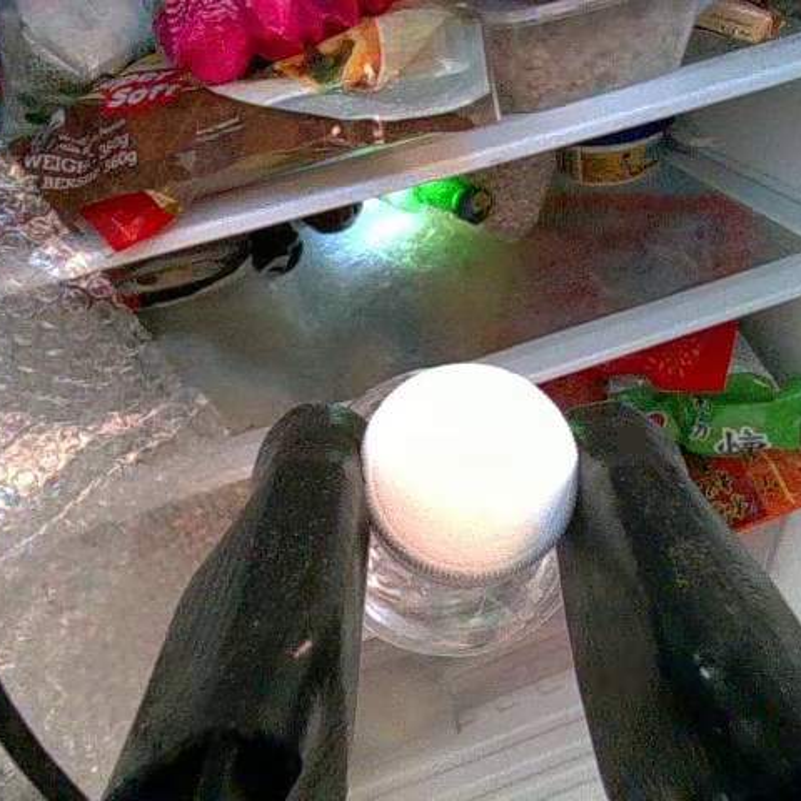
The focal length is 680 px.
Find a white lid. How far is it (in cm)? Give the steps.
Position in the image: (466, 451)
Edge pixels: (459, 364), (483, 580)
Size in pixels = sqrt((483 - 459)^2 + (580 - 364)^2) = 217 px
Actual size ≈ 2.7 cm
Depth = focal length * actual size / size in pixels = 680 * 2.7 / 217 = 8.5 cm
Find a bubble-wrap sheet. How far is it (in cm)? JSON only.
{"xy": [55, 484], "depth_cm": 26.2}
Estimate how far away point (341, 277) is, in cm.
57.4
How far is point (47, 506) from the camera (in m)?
0.260
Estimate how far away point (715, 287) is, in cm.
45.8
